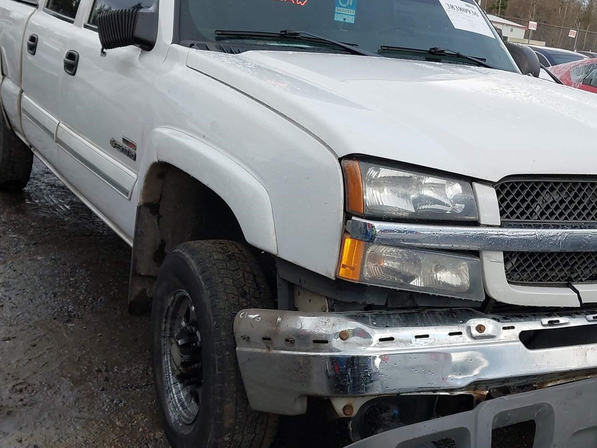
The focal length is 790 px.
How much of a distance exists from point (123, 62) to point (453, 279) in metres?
1.93

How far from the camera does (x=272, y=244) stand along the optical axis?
2.24 metres

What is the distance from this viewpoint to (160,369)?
2896 millimetres

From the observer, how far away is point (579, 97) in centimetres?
309

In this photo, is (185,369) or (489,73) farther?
(489,73)

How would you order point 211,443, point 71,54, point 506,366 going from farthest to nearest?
point 71,54
point 211,443
point 506,366

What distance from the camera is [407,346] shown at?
1.99m

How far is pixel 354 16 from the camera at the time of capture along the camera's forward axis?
344 cm

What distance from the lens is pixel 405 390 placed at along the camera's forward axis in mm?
1987

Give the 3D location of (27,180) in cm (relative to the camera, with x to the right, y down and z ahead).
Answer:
(-204, -33, 604)

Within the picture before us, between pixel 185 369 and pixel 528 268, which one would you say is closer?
pixel 528 268

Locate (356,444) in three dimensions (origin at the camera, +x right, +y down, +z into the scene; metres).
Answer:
(0.14, 0.55, 1.95)

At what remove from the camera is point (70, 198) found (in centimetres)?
629

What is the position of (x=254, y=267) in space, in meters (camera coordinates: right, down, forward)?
(-0.14, 0.14, 2.50)

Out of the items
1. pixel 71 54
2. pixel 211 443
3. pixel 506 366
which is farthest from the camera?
pixel 71 54

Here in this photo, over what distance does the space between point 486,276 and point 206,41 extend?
157 cm

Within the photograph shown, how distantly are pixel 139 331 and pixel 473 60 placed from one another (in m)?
2.07

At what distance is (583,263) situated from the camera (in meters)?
2.32

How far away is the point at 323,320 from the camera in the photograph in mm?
2028

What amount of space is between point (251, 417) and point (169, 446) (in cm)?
65

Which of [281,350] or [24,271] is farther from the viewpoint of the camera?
[24,271]

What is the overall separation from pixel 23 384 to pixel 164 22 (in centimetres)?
160

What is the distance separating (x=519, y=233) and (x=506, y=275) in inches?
5.3
